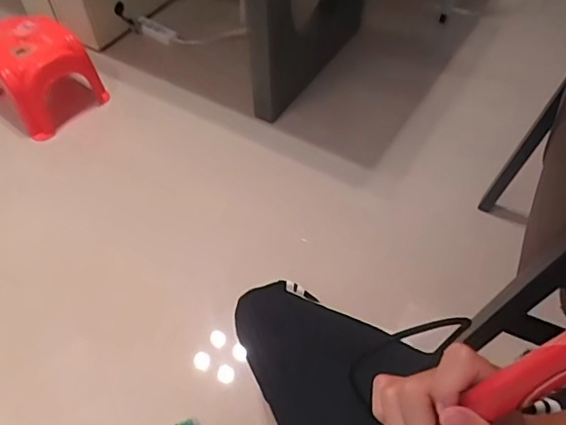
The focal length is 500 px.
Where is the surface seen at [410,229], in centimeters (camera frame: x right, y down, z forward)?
(35.3, 4.7, 140.0)

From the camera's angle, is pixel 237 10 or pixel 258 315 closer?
pixel 258 315

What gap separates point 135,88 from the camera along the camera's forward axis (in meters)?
1.815

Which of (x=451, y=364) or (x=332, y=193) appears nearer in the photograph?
(x=451, y=364)

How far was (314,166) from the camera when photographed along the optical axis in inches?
58.49

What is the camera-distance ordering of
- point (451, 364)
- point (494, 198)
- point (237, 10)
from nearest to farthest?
point (451, 364) < point (494, 198) < point (237, 10)

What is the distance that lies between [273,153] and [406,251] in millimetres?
506

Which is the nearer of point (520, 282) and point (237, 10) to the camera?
point (520, 282)

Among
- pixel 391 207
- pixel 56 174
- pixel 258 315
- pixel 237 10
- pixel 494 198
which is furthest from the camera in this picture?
pixel 237 10

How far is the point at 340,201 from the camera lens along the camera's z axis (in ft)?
4.807

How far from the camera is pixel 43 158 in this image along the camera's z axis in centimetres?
161.6

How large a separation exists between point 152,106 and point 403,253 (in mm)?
977

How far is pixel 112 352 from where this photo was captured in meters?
1.291

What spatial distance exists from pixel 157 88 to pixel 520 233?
1289 millimetres

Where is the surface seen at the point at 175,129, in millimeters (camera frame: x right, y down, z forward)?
(-352, -274, 1624)

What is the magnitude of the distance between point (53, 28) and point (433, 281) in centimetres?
146.6

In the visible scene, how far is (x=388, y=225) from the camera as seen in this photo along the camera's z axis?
141.4cm

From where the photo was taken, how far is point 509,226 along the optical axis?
1326mm

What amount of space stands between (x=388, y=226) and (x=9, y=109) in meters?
1.376

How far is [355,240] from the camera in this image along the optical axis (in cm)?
149.9

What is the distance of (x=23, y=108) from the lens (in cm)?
161.4

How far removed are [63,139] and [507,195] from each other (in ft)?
4.458

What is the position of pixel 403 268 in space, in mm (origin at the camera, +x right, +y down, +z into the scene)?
(348, 163, 1461)
